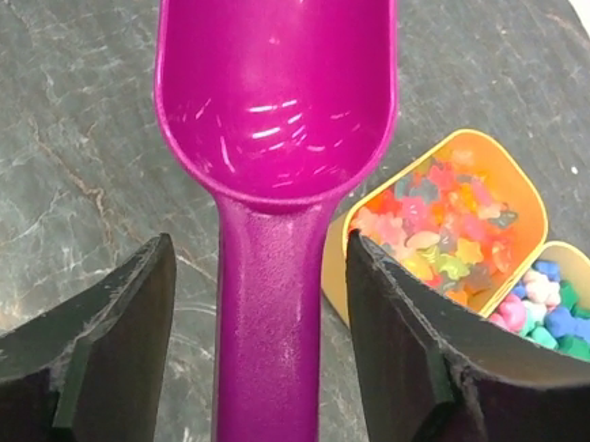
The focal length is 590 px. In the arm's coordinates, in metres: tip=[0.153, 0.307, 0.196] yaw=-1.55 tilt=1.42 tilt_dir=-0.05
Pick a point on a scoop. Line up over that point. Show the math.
Scoop: pixel (275, 87)
Spot straight below the gripper: (260, 247)
Error right in the image ≈ 0.000 m
Error up in the image ≈ 0.044 m
Image right, in the arm's axes = (cos(yaw), sin(yaw)) = (cos(-1.55), sin(-1.55)) = (0.021, -1.000)
Image up, in the arm's axes = (-sin(yaw), cos(yaw)) = (1.000, 0.021)
Move = error right * image right + error up * image up = 0.000 * (0.021, -1.000) + 0.044 * (1.000, 0.021) = (0.044, 0.001) m
Target = tip + move = (0.153, 0.307) + (0.044, 0.001) = (0.197, 0.308) m
Length of the move = sqrt(0.044^2 + 0.001^2) = 0.044 m
Already lined up (within 0.02 m)? 0.044 >= 0.02, so no
